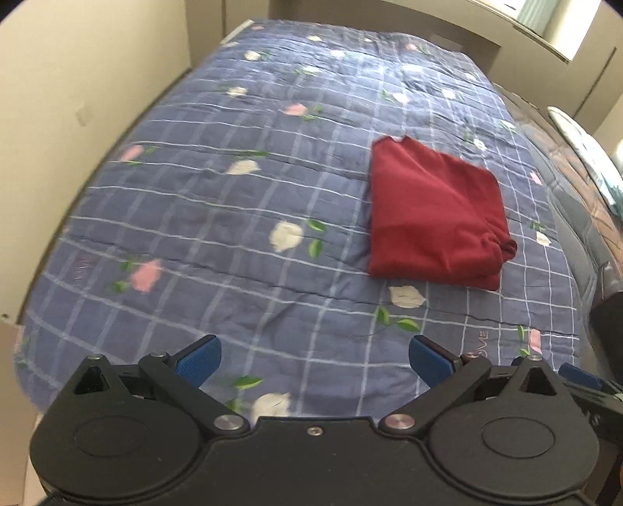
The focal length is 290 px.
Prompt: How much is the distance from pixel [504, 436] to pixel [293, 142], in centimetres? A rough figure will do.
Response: Roughly 55cm in a straight line.

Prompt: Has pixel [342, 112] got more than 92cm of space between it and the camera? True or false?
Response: false

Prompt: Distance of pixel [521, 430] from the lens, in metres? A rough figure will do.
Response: Close to 0.05m.

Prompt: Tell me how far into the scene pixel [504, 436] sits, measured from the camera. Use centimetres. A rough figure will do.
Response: Estimated at 5cm.

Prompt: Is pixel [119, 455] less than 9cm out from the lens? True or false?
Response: true

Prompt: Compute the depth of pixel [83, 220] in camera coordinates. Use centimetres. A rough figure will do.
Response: About 39cm from the camera.

